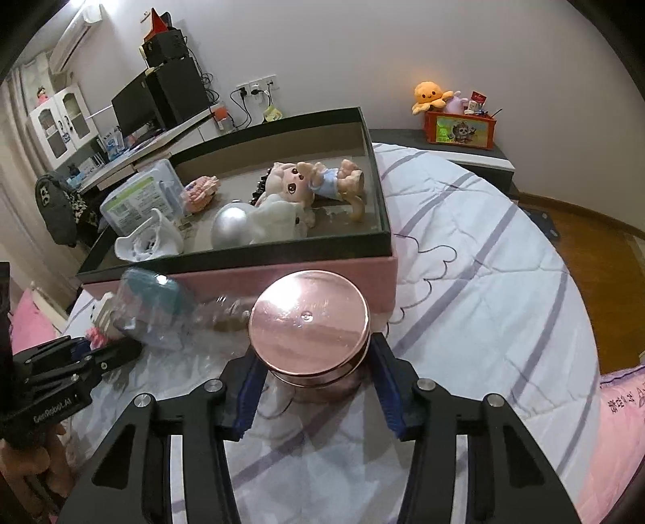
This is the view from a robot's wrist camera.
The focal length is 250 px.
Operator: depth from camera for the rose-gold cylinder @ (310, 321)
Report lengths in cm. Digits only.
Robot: 8.9
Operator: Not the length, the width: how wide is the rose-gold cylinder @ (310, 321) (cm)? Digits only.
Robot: 4.4
